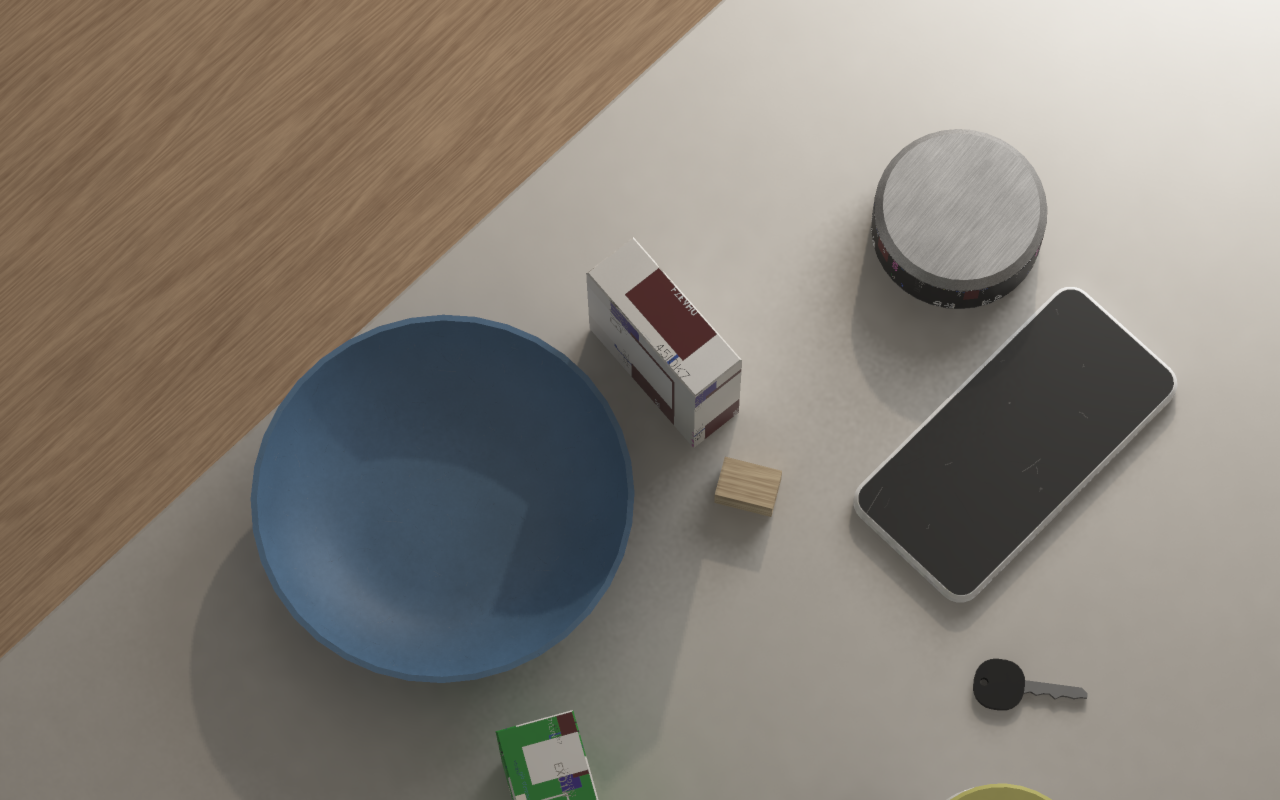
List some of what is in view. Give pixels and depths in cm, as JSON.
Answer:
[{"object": "block", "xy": [748, 486], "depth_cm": 170.0}, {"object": "key", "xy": [1013, 686], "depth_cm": 168.0}]

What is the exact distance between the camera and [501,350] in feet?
5.61

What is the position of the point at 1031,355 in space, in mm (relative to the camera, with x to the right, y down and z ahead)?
(192, -22, 1726)

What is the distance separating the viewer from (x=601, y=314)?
169.6cm

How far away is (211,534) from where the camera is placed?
1.71m

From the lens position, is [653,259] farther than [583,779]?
Yes

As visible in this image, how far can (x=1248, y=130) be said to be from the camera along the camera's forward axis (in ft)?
5.81

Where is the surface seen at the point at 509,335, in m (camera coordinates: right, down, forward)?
(-0.063, -0.031, 1.704)

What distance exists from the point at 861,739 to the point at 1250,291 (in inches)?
11.82

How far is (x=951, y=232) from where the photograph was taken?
1.72 meters

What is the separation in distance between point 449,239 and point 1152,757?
0.93 m

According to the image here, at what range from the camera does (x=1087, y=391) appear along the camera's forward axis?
172.0cm

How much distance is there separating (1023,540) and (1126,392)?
0.301 feet

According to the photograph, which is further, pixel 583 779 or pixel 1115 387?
pixel 1115 387

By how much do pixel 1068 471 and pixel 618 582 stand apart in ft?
0.74

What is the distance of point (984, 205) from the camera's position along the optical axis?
5.651ft

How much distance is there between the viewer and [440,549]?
1.70 metres

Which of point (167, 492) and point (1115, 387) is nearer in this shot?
point (1115, 387)
